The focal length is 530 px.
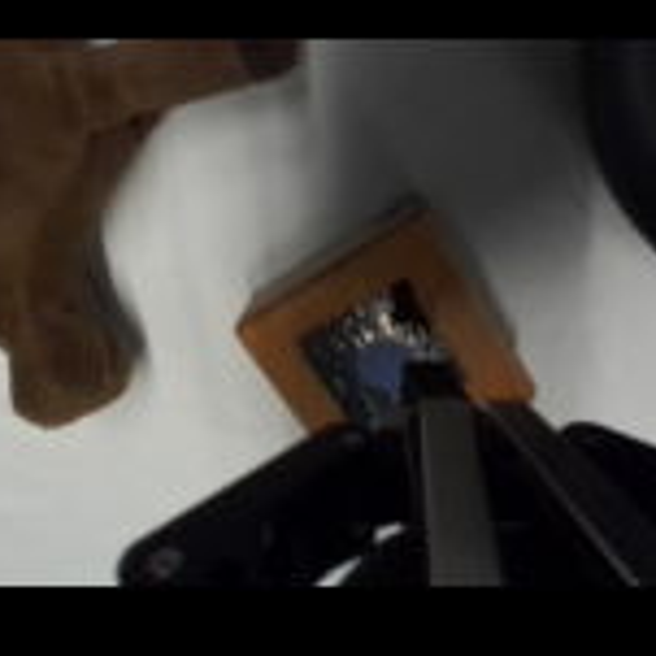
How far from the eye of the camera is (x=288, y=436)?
0.267 meters

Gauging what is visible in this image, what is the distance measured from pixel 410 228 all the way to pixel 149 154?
4.59 inches

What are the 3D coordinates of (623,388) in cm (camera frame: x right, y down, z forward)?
(13.8, 2.8, 24.5)

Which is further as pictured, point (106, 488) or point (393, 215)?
point (106, 488)

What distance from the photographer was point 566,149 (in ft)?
0.691

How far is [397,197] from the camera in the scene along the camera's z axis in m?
0.222

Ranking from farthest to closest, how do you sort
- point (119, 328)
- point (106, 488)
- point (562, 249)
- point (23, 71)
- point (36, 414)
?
point (106, 488)
point (119, 328)
point (562, 249)
point (36, 414)
point (23, 71)

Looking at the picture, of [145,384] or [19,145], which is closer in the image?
[19,145]

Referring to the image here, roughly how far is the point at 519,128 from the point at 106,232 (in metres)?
0.182

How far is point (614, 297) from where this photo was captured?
23.0 cm

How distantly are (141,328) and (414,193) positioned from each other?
0.464 feet

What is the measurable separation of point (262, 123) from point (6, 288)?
119 millimetres

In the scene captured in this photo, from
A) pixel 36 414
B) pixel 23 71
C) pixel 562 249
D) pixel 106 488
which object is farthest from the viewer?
pixel 106 488

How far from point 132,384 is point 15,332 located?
2.72 inches

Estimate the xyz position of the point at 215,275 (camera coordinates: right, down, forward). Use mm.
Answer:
(-52, -24, 239)

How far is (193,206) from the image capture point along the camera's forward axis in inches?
9.01

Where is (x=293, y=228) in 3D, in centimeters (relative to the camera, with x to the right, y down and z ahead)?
(-1.5, -4.4, 22.9)

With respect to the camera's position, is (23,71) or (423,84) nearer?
(23,71)

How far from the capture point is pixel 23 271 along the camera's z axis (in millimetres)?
197

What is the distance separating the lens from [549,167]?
21.3 centimetres

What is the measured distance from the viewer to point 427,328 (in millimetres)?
204

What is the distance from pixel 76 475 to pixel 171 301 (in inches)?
4.67

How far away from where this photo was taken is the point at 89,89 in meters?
0.167
